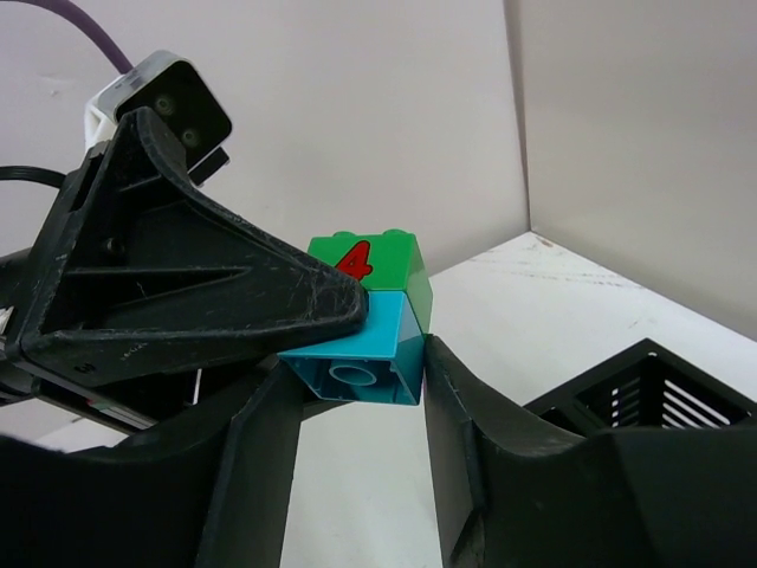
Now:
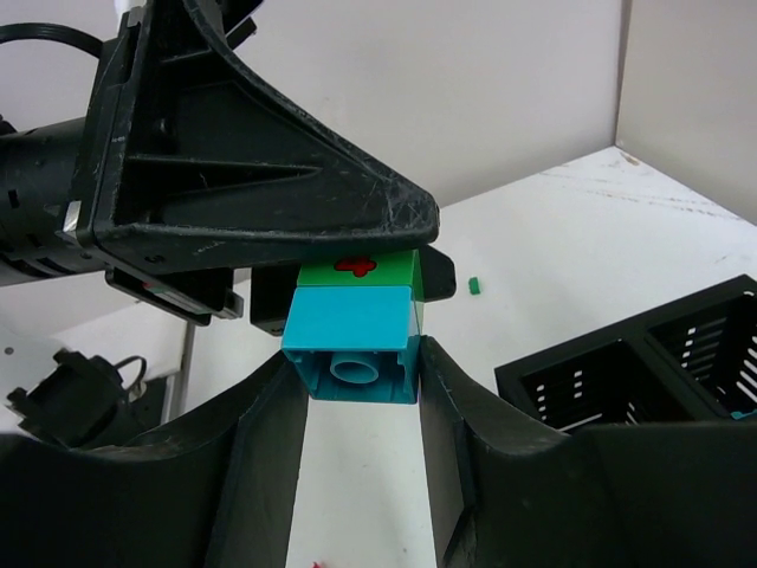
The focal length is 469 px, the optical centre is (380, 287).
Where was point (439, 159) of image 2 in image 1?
hidden
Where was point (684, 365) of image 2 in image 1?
[614, 424]
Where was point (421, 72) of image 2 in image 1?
[352, 178]
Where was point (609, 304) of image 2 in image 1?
[544, 375]
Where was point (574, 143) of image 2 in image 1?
[495, 231]
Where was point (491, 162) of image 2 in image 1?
[424, 253]
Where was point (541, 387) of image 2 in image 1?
hidden
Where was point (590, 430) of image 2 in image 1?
on the gripper
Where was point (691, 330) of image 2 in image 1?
[614, 391]
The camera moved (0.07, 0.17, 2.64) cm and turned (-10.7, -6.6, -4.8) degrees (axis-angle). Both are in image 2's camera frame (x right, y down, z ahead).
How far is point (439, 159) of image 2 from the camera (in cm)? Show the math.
Match in image 1: hidden, so can't triangulate
Depth ≈ 72.8 cm
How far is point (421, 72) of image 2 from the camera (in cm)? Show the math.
Match in image 1: (352, 178)
Lens distortion: small
Without the rotation = (352, 178) rotated by (10.7, 6.6, 4.8) degrees = (420, 80)
Shift in y = 80 - 72 = 8 px, too small to triangulate
Depth ≈ 64.5 cm
